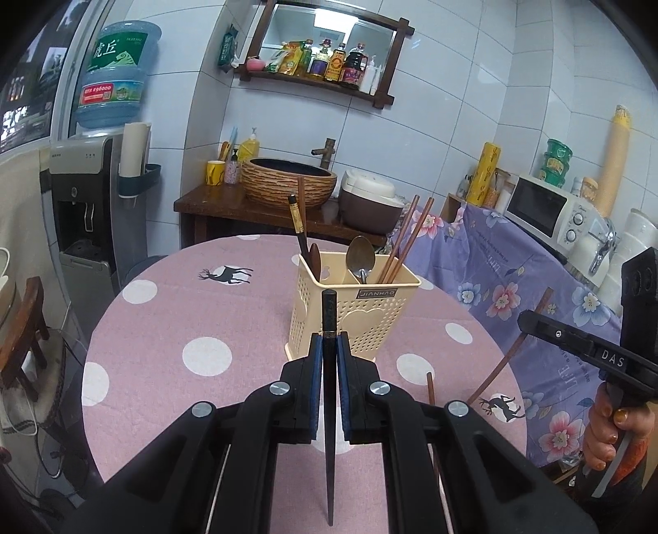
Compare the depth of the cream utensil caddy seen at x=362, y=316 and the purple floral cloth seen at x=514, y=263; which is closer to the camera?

cream utensil caddy

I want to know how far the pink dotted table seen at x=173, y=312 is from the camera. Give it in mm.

343

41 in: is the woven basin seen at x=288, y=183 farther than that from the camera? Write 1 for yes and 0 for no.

0

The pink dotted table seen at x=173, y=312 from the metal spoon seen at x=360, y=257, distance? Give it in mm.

300

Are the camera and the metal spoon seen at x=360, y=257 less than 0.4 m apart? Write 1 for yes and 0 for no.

1

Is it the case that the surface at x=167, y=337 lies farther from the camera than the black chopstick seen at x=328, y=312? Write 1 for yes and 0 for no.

1

